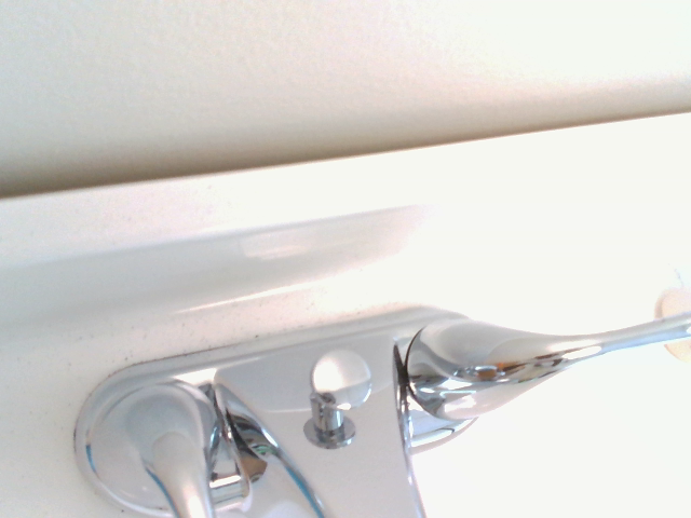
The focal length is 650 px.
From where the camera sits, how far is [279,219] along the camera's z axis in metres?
0.219

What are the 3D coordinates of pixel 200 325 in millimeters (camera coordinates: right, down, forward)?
(-50, 25, 222)

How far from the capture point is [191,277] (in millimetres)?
216

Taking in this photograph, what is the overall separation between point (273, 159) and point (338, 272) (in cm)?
4.8

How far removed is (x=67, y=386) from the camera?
210 mm

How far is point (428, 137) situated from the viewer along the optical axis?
26.0 cm

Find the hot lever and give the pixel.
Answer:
[178, 464]

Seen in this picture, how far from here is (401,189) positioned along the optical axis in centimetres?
23.9

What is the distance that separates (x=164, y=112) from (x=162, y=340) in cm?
7.6

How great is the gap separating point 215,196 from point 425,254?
0.274 ft

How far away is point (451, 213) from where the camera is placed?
248 millimetres

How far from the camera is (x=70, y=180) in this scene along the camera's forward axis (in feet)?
0.714

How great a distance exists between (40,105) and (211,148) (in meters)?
0.054

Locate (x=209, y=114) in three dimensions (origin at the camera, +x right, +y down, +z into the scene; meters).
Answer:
(-0.047, -0.047, 0.224)

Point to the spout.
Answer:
(324, 486)

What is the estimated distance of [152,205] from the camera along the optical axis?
0.675 ft
